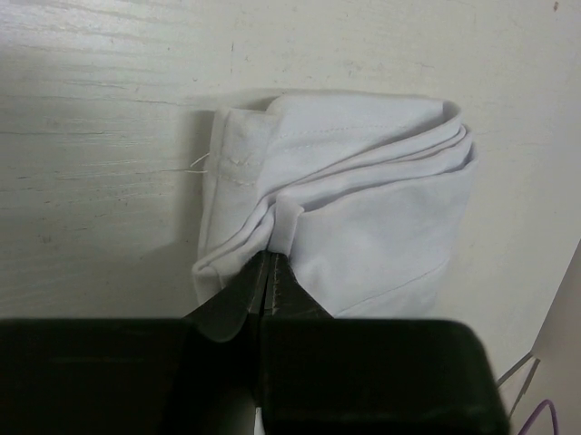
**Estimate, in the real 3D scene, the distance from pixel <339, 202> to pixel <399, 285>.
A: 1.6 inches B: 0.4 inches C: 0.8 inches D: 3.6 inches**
D

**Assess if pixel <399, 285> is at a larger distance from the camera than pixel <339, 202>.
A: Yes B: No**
A

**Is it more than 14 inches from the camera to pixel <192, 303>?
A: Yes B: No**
B

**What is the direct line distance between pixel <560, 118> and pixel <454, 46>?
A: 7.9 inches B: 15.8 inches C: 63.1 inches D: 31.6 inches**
A

